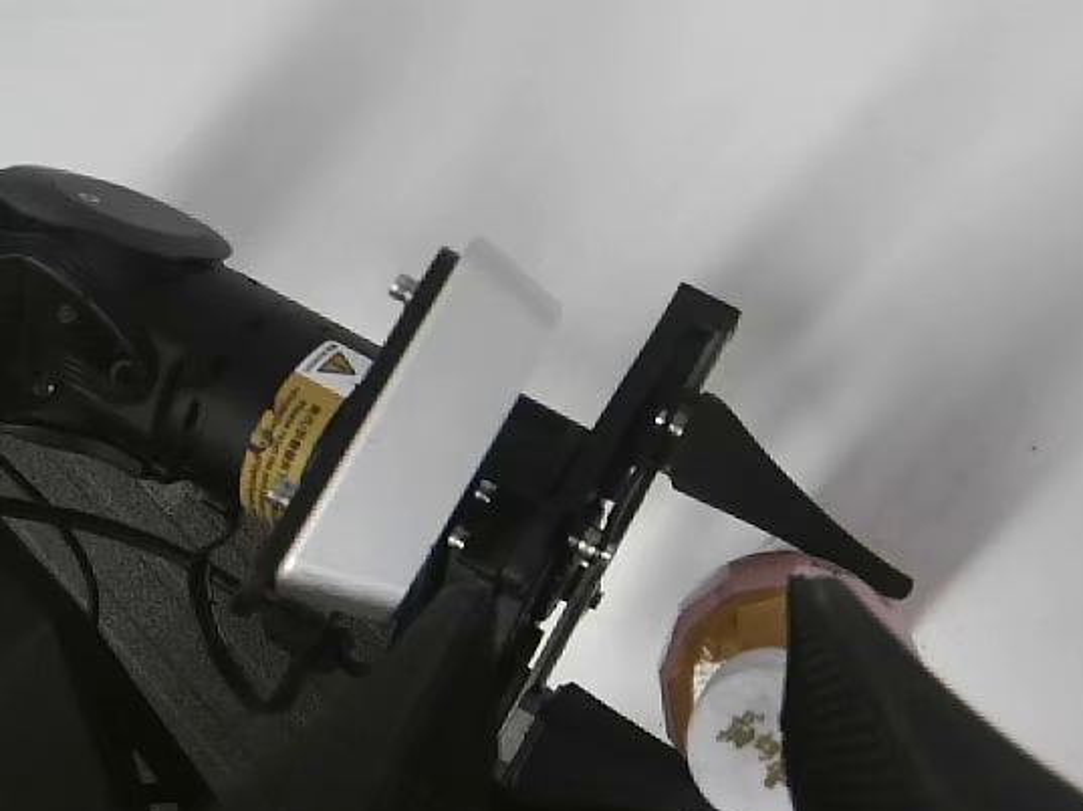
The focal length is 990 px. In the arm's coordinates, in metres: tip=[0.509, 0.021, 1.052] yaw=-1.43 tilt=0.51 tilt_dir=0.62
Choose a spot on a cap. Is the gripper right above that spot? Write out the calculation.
Cap: at (745, 741)
Spot straight below the gripper: (753, 566)
Error right in the image ≈ 0.005 m
Error up in the image ≈ -0.026 m
Image right, in the arm's axes = (cos(yaw), sin(yaw)) = (cos(-1.43), sin(-1.43)) = (0.140, -0.990)
Image up, in the arm's axes = (-sin(yaw), cos(yaw)) = (0.990, 0.140)
Move = error right * image right + error up * image up = 0.005 * (0.140, -0.990) + (-0.026) * (0.990, 0.140) = (-0.025, -0.009) m
Goal = tip + move = (0.509, 0.021) + (-0.025, -0.009) = (0.484, 0.012) m
Length of the move = sqrt((-0.025)^2 + (-0.009)^2) = 0.027 m
Lined up (within 0.02 m)? 0.027 >= 0.02, so no
